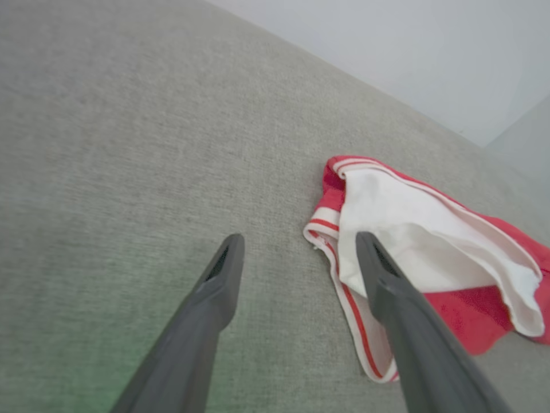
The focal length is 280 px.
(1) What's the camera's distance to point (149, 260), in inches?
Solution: About 5.0 in
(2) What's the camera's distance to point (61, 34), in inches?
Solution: About 7.1 in
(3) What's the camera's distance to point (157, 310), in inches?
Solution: About 4.7 in
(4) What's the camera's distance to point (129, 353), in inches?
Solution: About 4.3 in
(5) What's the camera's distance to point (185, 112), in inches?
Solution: About 7.1 in
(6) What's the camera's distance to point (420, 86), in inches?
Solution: About 22.7 in
